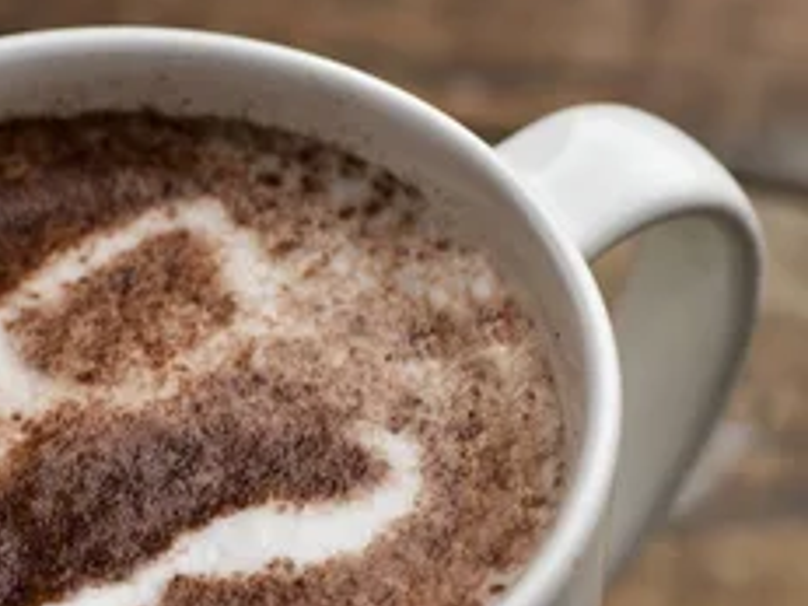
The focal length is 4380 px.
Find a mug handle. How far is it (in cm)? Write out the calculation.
Location: (662, 285)
Edge pixels: (624, 110), (666, 509)
Apparent size = sqrt((666 - 624)**2 + (509 - 110)**2) = 401 px
Actual size ~ 3.8 cm
Depth = focal length * actual size / apparent size = 4380 * 3.8 / 401 = 41.5 cm
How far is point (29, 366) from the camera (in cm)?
39.9
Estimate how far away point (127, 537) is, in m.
0.381
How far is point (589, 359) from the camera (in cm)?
37.8
